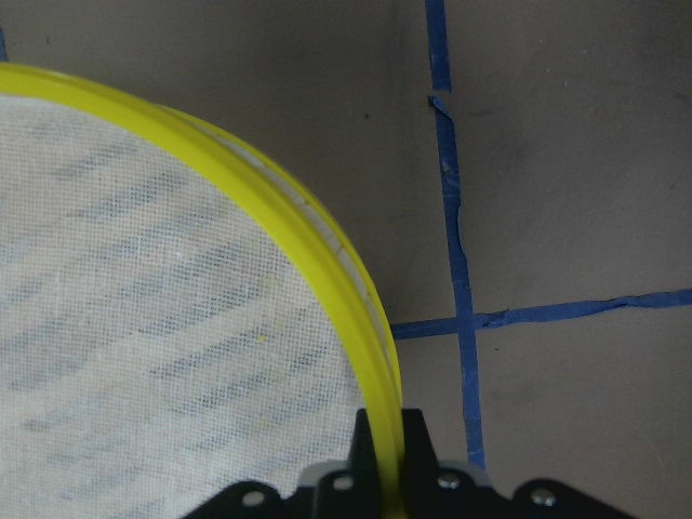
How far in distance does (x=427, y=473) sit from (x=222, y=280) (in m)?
0.082

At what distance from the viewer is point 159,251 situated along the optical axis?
15.7 centimetres

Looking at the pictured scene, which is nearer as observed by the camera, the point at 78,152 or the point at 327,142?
the point at 78,152

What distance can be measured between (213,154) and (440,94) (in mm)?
189

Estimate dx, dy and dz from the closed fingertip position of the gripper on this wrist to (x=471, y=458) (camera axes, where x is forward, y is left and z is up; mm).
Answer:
(157, -66, -68)

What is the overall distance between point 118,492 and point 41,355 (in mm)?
54

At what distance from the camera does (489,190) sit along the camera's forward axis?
0.941 ft

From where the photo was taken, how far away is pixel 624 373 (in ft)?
0.999

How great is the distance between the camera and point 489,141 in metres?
0.282

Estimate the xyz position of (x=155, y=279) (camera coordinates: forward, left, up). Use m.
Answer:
(0.159, 0.061, -0.006)

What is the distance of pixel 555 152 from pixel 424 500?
229mm

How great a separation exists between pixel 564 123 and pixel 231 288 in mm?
216

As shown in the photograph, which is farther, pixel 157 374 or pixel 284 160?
pixel 284 160

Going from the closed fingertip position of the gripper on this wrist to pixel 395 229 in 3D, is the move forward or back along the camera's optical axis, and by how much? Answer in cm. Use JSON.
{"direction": "forward", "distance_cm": 13.2}

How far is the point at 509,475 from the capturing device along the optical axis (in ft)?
1.045

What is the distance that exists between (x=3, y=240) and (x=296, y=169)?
0.158 meters

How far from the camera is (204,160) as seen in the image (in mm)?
121

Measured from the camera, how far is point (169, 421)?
167 millimetres

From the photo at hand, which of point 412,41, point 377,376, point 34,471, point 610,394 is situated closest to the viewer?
point 377,376

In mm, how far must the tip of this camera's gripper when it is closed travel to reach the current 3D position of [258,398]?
43

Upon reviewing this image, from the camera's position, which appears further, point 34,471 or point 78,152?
point 34,471

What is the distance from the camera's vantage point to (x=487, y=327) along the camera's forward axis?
301mm

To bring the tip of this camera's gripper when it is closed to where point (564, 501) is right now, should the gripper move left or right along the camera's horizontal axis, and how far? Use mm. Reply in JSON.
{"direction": "right", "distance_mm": 33}

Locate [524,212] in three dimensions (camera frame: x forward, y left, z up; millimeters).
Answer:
(289, -101, 27)

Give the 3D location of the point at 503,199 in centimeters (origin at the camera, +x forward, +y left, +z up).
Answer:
(28.7, -8.9, 3.4)

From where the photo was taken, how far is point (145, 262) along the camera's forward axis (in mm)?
159

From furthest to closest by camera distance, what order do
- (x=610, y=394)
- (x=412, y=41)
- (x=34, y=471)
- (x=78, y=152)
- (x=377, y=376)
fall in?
(x=610, y=394), (x=412, y=41), (x=34, y=471), (x=78, y=152), (x=377, y=376)
